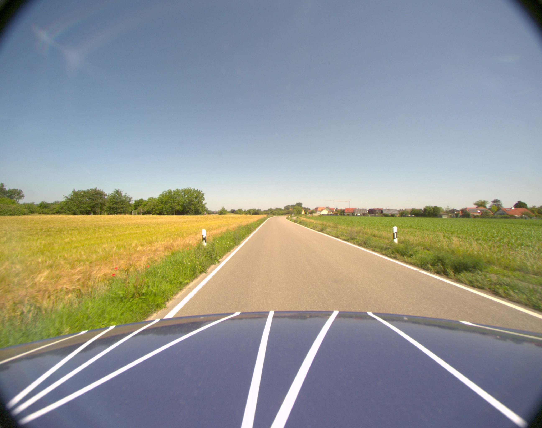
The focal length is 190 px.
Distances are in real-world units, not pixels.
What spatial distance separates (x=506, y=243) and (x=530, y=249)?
2.91 metres

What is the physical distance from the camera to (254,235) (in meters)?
14.7

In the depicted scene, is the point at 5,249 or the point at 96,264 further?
the point at 5,249

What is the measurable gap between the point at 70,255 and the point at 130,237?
19.8 feet

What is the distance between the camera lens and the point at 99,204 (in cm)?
6300

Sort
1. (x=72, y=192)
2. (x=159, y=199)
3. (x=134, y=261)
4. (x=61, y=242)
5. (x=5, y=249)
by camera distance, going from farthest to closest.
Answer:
(x=159, y=199)
(x=72, y=192)
(x=61, y=242)
(x=5, y=249)
(x=134, y=261)

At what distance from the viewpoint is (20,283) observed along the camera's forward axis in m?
4.15

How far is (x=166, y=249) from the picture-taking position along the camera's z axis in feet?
26.4

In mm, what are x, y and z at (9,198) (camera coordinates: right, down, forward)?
(-80504, -5274, 58413)

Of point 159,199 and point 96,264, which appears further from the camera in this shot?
point 159,199

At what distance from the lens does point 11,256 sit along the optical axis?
738 centimetres

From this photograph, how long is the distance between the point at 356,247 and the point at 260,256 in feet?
15.5

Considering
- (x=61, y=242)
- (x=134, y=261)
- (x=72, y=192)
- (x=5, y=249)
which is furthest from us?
(x=72, y=192)

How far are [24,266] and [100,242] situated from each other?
19.1 ft

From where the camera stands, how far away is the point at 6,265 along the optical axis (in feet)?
21.0

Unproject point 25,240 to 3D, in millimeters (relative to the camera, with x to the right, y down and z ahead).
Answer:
(-14658, 1434, 11305)

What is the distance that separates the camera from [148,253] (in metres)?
7.13

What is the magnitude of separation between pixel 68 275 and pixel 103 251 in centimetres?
387

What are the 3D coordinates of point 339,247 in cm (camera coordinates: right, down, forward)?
(325, 152, 914)

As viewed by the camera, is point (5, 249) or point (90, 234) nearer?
point (5, 249)

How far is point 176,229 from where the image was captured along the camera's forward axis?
857 inches

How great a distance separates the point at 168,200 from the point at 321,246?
67817 mm

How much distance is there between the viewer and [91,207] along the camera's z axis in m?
60.8
